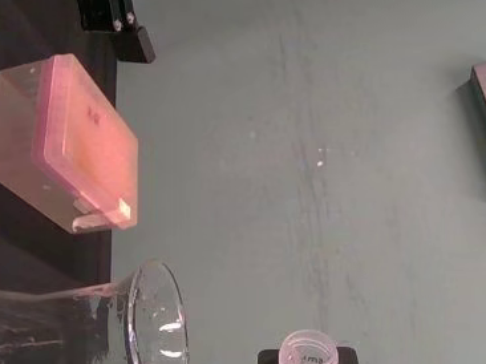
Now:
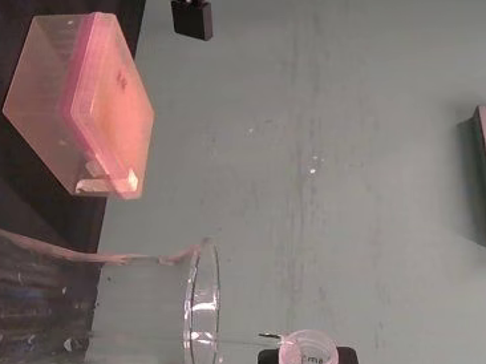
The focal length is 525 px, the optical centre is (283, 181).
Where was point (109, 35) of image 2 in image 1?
[71, 75]
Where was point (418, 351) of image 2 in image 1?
[456, 323]
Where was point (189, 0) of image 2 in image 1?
[119, 29]
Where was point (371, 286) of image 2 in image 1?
[397, 266]
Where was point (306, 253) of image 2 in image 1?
[327, 245]
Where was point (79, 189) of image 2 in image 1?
[76, 227]
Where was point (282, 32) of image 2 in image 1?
[266, 32]
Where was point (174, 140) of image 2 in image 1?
[180, 158]
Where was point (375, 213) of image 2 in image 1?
[388, 193]
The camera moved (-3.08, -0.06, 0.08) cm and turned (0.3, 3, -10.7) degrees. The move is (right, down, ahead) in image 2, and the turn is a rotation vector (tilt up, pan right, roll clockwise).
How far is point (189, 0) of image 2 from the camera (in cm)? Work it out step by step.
In image 1: (119, 29)
Lens distortion: small
With the camera's turn undone = (119, 29) rotated by (-0.3, -3, 10.7) degrees = (120, -1)
Parallax in x = 120 - 189 = -69 px
Pixels from centre = 120 - 283 = -163 px
Depth = (focal length * move right - pixels from centre * move ahead) / parallax = (525 * (-3.08) - (-163) * 0.08) / (-69) = (-1617 - (-13.04)) / (-69) = -1603.96 / (-69) = 23.2 cm
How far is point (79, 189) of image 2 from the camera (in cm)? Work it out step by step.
In image 1: (76, 227)
Lens distortion: small
With the camera's turn undone = (76, 227) rotated by (-0.3, -3, 10.7) degrees = (38, 188)
Parallax in x = 38 - 79 = -41 px
Pixels from centre = 38 - 283 = -245 px
Depth = (focal length * move right - pixels from centre * move ahead) / parallax = (525 * (-3.08) - (-245) * 0.08) / (-41) = (-1617 - (-19.6)) / (-41) = -1597.4 / (-41) = 39.0 cm
